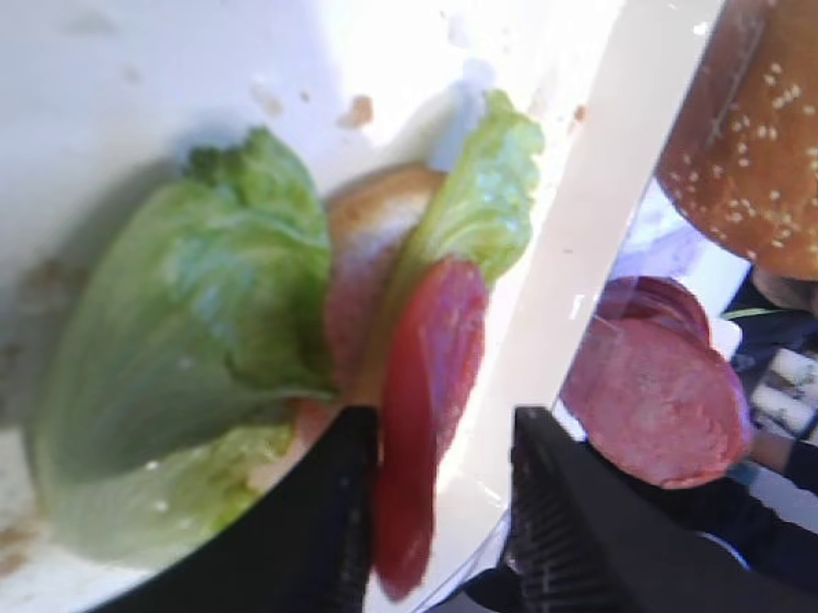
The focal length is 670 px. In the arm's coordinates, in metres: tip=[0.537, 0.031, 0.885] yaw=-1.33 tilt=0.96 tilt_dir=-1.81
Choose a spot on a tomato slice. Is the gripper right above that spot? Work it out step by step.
Tomato slice: pixel (424, 415)
Where the gripper would land: (327, 374)
Gap right in the image ~ -0.003 m
Gap up in the image ~ 0.013 m (as if seen from straight overhead; perspective puts the point's pixel below the landing spot)
Image right, in the arm's axes = (cos(yaw), sin(yaw)) = (cos(-1.33), sin(-1.33)) = (0.238, -0.971)
Image up, in the arm's axes = (-sin(yaw), cos(yaw)) = (0.971, 0.238)
Move = gap right * image right + gap up * image up = -0.003 * (0.238, -0.971) + 0.013 * (0.971, 0.238) = (0.012, 0.006) m
New position = tip + move = (0.537, 0.031) + (0.012, 0.006) = (0.549, 0.037) m
Length of the move = sqrt(0.012**2 + 0.006**2) = 0.013 m
Lined up (within 0.02 m)? 0.013 < 0.02, so yes
